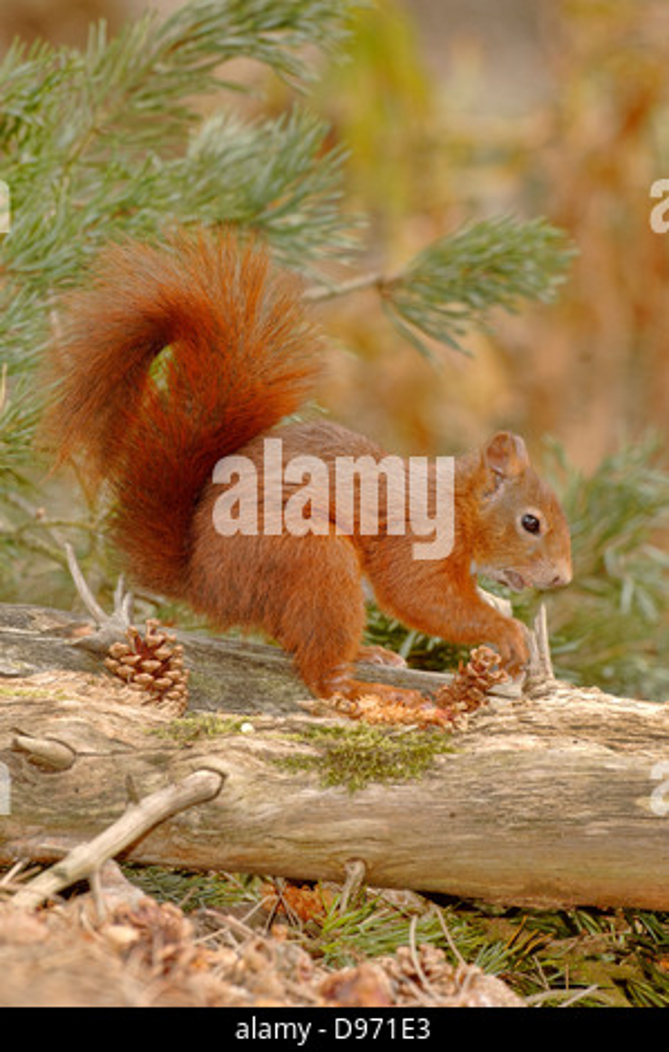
> Taking the spot at x=63, y=824 as the reference, how far behind it is the spot at x=247, y=437 in depth? Use a full sentence.
Along the optical axis, the spot at x=247, y=437 is offset behind the spot at x=63, y=824 by 18.3 cm.
> The spot at x=549, y=524 or the pine cone at x=153, y=665, farther from camera? Use a full sentence.
Measured from the camera, the farther of the spot at x=549, y=524 and the pine cone at x=153, y=665 is the spot at x=549, y=524.
> distance from camera to the spot at x=560, y=876? Use a full sentence.
The spot at x=560, y=876 is at a depth of 72.6 cm.
